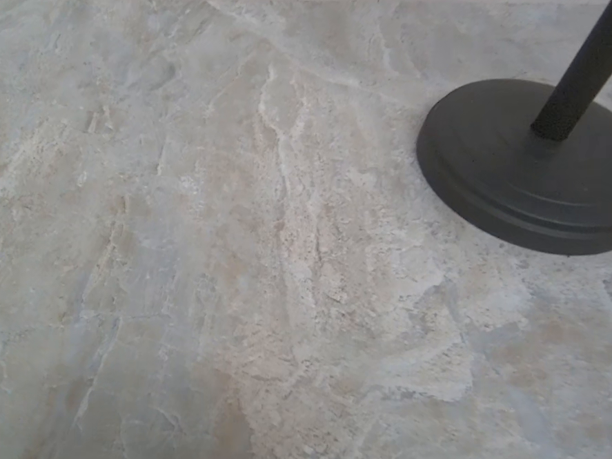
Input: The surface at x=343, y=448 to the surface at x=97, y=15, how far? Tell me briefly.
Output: roughly 313mm
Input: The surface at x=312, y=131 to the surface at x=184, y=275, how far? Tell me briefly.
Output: roughly 110mm
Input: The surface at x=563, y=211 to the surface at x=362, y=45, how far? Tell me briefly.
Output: roughly 155mm
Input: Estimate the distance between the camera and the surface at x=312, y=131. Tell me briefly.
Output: It's about 260mm away.
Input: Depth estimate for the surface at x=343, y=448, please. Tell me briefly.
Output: The surface at x=343, y=448 sits about 164mm away.
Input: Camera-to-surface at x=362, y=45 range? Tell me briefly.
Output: I'd say 315mm.
